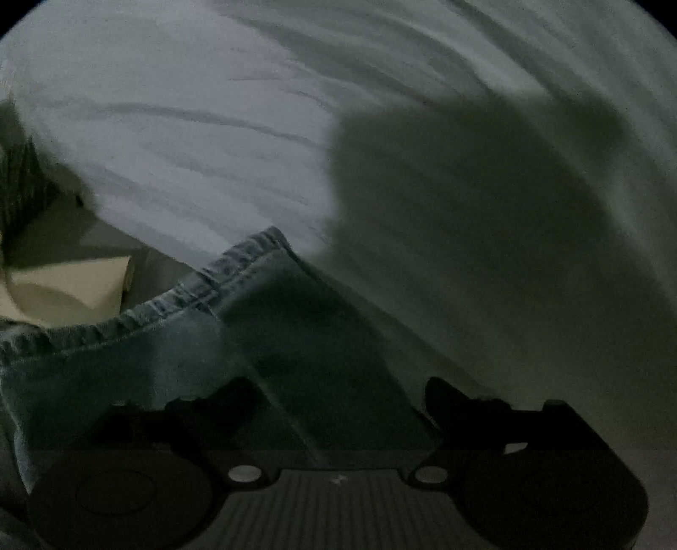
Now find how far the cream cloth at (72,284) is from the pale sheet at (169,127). 5 inches or so.
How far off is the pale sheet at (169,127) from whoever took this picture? It's roughly 6 inches from the lens.
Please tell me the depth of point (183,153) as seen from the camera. I'd say 6 inches.
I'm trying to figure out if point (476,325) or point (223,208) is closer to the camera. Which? Point (476,325), it seems.
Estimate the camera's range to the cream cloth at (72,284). 6 inches from the camera.
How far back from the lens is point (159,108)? Roughly 5 inches from the viewpoint.
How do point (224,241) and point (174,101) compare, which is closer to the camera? Point (174,101), I think.
